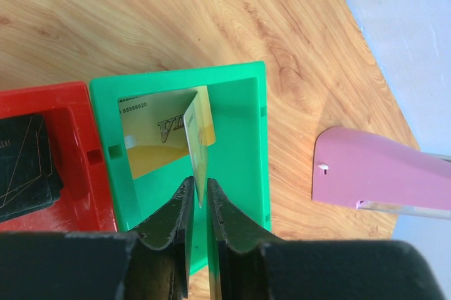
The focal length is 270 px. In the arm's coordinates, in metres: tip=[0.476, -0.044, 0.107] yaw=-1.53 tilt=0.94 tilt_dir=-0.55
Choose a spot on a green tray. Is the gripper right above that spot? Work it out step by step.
Green tray: pixel (230, 101)
Where the gripper would land: (149, 165)
Error right in the picture ≈ 0.059 m
Error up in the picture ≈ 0.048 m
Picture right, in the arm's axes = (cos(yaw), sin(yaw)) = (cos(-1.53), sin(-1.53)) = (0.041, -0.999)
Picture up, in the arm's axes = (-sin(yaw), cos(yaw)) = (0.999, 0.041)
Move = error right · picture right + error up · picture up = 0.059 · (0.041, -0.999) + 0.048 · (0.999, 0.041) = (0.050, -0.057) m
Goal = tip + move = (0.476, -0.044) + (0.050, -0.057) = (0.526, -0.101) m
Length of the move = √(0.050² + (-0.057)²) = 0.076 m
Lined up (within 0.02 m)? 0.076 ≥ 0.02, so no
